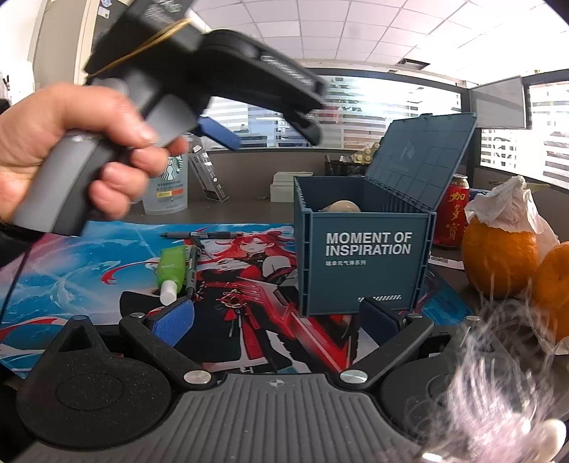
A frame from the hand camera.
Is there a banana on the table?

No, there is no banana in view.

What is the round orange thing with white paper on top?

A pumpkin

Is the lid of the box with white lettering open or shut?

Open

Measure the straight-line distance from the printed desk mat seen at (x=89, y=249) to the blue box seen at (x=363, y=256). Report lengths in meters.

0.419 m.

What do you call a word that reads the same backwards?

A palindrome

